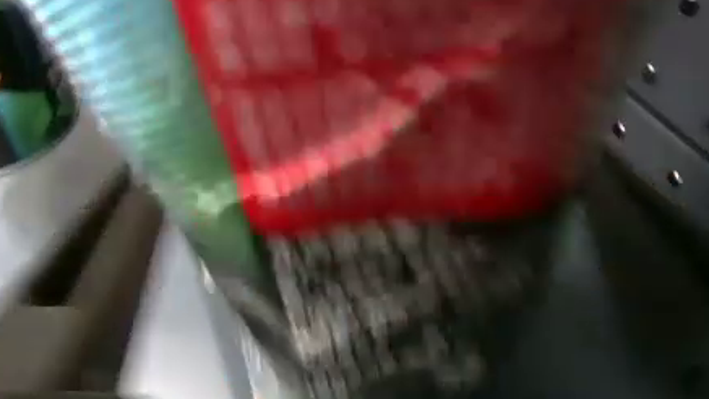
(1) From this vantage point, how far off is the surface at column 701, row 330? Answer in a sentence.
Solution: The surface at column 701, row 330 is at a depth of 8.2 centimetres.
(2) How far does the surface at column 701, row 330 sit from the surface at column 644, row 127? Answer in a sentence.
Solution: The distance of the surface at column 644, row 127 from the surface at column 701, row 330 is about 12.4 centimetres.
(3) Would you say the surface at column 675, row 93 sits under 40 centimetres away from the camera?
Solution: Yep.
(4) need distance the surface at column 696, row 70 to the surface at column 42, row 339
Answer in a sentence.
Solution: As the crow flies, the surface at column 696, row 70 to the surface at column 42, row 339 is 17.9 centimetres.
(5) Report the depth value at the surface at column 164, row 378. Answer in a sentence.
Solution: The z-distance from the camera to the surface at column 164, row 378 is 19.8 centimetres.
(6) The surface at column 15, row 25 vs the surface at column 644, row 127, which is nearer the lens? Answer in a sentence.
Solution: Between the surface at column 15, row 25 and the surface at column 644, row 127, the one closer to the camera is the surface at column 15, row 25.
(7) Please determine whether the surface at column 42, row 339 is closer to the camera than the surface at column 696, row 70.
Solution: Yep.
